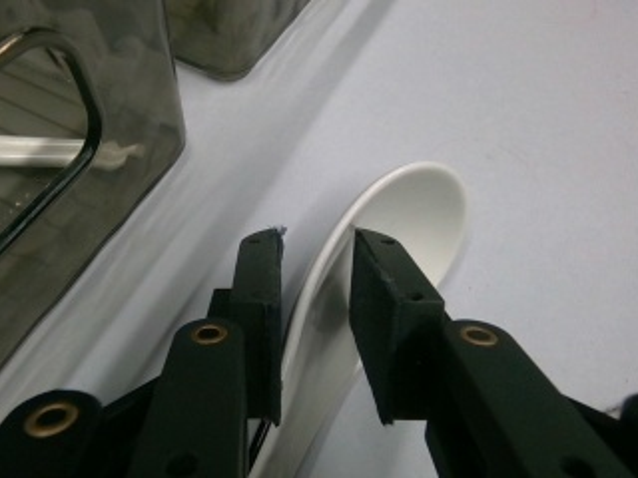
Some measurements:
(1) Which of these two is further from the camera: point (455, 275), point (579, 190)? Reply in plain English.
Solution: Point (579, 190) is further.
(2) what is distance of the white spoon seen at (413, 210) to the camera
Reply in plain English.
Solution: The depth is 116 mm.
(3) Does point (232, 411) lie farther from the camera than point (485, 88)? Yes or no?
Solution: No.
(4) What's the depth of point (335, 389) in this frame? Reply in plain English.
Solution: It's 93 mm away.
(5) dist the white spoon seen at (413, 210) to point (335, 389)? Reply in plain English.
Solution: Close to 51 mm.
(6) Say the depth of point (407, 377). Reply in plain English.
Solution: Around 75 mm.
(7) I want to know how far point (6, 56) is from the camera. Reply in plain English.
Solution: Roughly 65 mm from the viewpoint.
